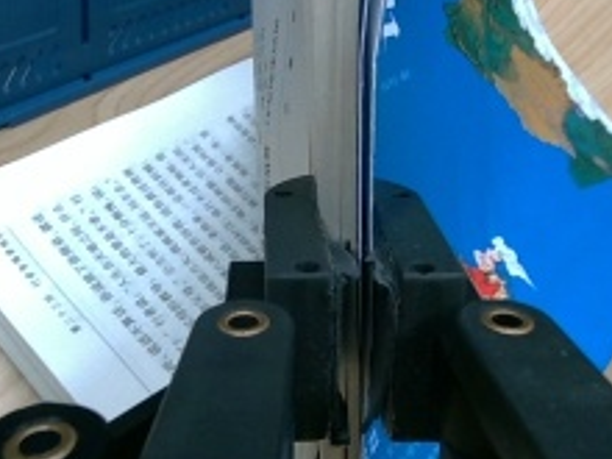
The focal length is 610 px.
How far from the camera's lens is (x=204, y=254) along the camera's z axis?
19.2 cm

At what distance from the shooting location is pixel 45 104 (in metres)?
0.225

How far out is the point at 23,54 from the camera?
206 mm

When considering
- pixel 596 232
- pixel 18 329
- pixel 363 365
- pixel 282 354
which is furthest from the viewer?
pixel 596 232

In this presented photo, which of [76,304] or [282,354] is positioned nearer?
[282,354]

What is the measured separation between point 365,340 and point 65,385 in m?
0.100

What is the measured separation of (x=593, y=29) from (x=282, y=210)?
34.2cm

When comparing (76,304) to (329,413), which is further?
(76,304)

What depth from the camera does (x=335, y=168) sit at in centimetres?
10.6

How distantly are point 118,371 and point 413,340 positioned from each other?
108 mm

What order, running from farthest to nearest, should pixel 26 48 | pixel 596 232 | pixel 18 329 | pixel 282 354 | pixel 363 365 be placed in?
pixel 596 232
pixel 26 48
pixel 18 329
pixel 363 365
pixel 282 354

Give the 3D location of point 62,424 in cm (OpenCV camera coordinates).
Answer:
(-2.6, 2.0, 6.2)

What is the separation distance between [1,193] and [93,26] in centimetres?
7.5

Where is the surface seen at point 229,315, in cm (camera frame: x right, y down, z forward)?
(-1.0, 1.1, 7.8)

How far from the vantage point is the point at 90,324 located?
169mm

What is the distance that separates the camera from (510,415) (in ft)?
0.202

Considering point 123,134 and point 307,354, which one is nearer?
point 307,354

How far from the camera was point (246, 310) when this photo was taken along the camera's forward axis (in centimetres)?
7.9

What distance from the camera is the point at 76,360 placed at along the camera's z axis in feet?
0.533

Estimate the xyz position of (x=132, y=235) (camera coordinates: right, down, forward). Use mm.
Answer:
(-54, 2, 187)

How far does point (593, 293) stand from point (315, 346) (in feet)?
0.541

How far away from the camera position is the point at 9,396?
17.1cm

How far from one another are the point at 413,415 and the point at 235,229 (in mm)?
124
